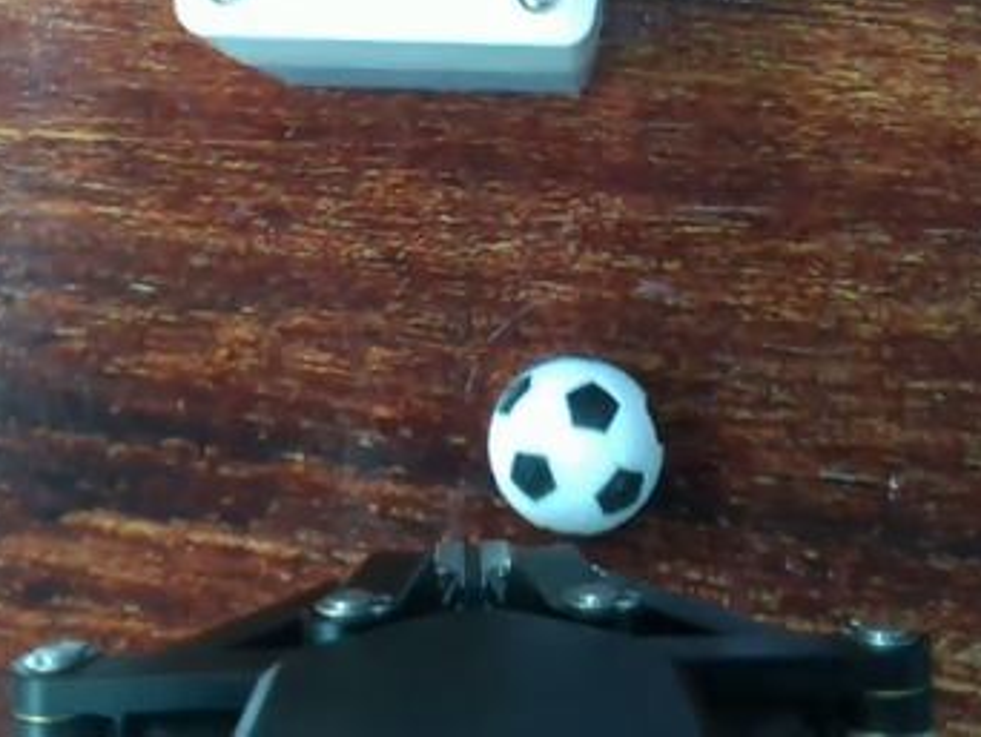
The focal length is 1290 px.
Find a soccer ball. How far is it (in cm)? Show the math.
Position in the image: (575, 440)
Edge pixels: (545, 363), (601, 531)
Apparent size = sqrt((601 - 545)**2 + (531 - 363)**2) = 177 px
True size ~ 3.5 cm
Distance from the camera = focal length * true size / apparent size = 1290 * 3.5 / 177 = 25.5 cm
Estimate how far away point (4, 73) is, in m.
0.296
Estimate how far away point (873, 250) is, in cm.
28.3
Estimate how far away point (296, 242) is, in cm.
29.1
